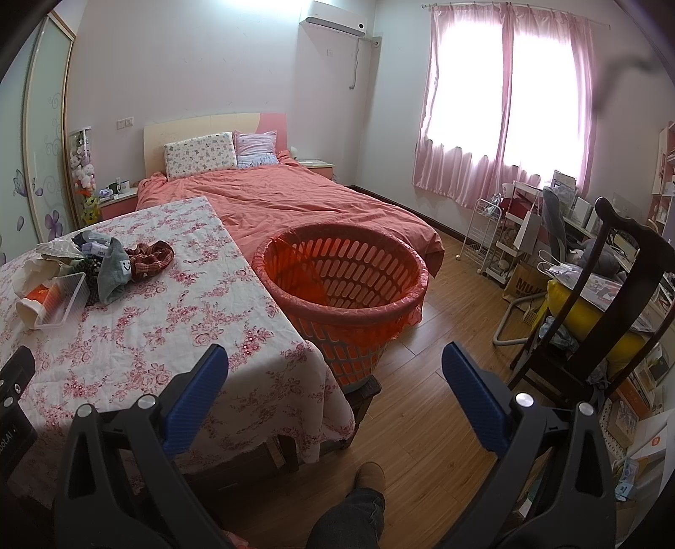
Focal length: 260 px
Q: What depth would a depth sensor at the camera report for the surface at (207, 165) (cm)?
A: That's 194 centimetres.
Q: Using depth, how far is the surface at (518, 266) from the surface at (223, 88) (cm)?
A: Around 297 centimetres.
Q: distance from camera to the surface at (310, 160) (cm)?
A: Roughly 282 centimetres.
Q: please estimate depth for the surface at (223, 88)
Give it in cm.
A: Somewhere near 187 centimetres.
